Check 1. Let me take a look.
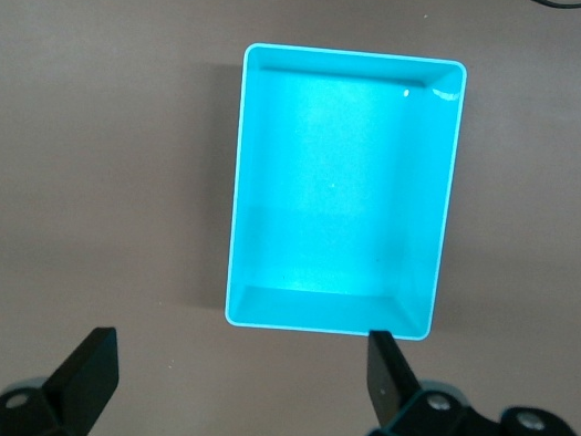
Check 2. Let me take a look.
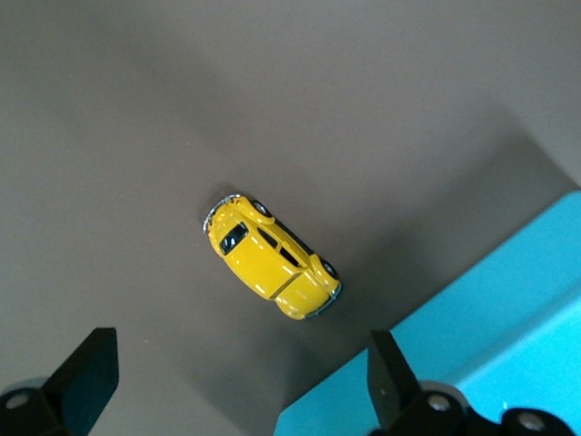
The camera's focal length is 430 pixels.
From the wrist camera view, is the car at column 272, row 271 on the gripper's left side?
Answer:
no
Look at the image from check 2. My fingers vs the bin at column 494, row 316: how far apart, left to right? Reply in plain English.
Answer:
Maybe 14.1 cm right.
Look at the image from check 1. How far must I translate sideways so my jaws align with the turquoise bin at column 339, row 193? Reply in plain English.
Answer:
For the turquoise bin at column 339, row 193: 10.1 cm right.
